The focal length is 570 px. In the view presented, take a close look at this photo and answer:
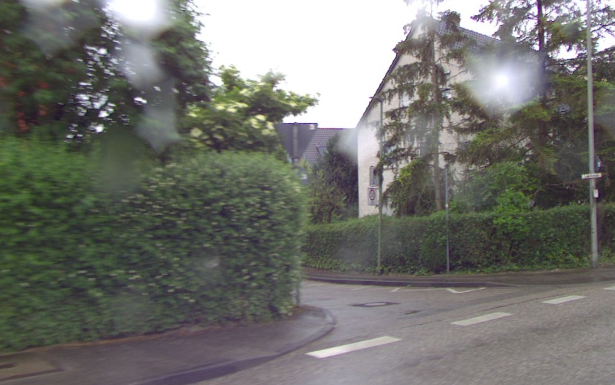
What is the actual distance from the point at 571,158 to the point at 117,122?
1604 centimetres

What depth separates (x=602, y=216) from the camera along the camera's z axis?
1703 cm

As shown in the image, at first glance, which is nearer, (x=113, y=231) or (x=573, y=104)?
(x=113, y=231)

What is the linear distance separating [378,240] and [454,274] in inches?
168

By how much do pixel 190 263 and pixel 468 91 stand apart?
46.5 ft

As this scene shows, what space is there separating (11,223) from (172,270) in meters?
1.98

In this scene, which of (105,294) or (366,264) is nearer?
(105,294)

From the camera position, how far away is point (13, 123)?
7.31m

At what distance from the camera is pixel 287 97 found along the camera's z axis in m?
10.9

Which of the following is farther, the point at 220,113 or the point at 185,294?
the point at 220,113

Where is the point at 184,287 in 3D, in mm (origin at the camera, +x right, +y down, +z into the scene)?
(-1529, 1138, 6917)

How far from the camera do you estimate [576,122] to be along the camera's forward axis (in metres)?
19.7

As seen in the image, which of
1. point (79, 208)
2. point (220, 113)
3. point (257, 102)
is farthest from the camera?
point (257, 102)

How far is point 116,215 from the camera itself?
626cm

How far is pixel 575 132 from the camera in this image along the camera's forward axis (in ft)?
65.0

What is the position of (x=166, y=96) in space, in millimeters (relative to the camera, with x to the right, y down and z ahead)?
(-1726, -1125, 6862)

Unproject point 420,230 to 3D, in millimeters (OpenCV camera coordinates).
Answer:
(3534, 1166, 18396)

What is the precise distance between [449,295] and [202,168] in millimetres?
6894

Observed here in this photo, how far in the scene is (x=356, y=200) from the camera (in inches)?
1315

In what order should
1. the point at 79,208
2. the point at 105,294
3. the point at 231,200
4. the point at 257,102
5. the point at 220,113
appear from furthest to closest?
the point at 257,102, the point at 220,113, the point at 231,200, the point at 105,294, the point at 79,208

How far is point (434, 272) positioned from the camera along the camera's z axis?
18080 millimetres

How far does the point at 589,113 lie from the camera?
19.1m

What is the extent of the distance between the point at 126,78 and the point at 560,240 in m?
13.4
